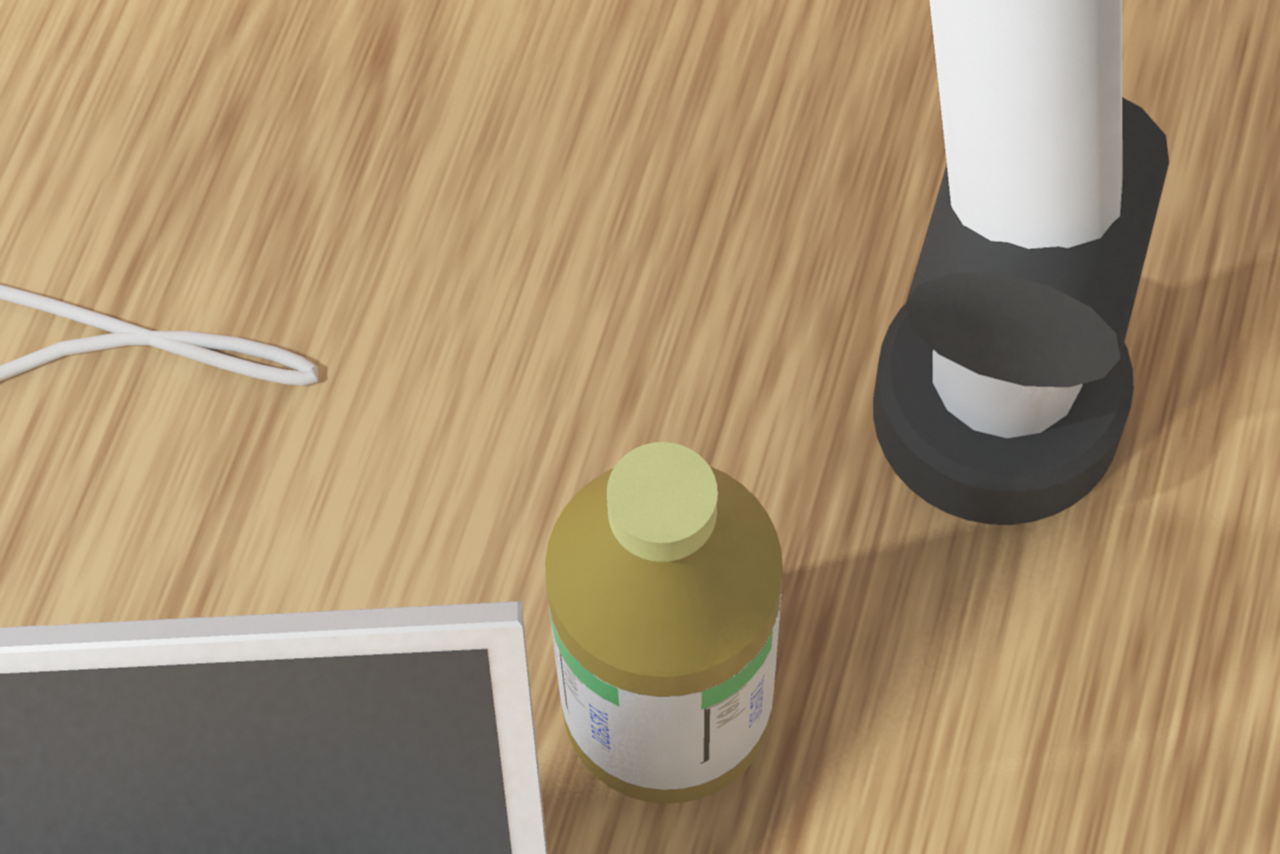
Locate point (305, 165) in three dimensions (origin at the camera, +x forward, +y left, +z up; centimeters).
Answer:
(95.9, 12.1, 9.5)

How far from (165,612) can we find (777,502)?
20.9 centimetres

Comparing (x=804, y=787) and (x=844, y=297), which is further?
(x=844, y=297)

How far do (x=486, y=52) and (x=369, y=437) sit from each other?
0.16m

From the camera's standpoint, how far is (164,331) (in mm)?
925

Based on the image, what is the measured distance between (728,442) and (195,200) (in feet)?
0.70

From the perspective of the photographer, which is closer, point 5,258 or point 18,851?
point 18,851

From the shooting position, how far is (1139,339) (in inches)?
36.28

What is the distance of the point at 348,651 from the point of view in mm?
652

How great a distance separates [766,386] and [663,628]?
195mm

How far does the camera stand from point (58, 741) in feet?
2.21

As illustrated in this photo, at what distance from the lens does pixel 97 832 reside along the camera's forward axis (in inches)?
27.74

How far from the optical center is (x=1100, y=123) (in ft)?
2.35

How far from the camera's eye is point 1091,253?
2.499ft

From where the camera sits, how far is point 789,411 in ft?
2.99

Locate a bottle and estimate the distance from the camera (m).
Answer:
[665,624], 0.737 m

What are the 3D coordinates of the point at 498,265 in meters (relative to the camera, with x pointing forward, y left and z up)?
(0.939, 0.050, 0.057)

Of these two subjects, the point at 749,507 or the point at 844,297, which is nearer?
the point at 749,507
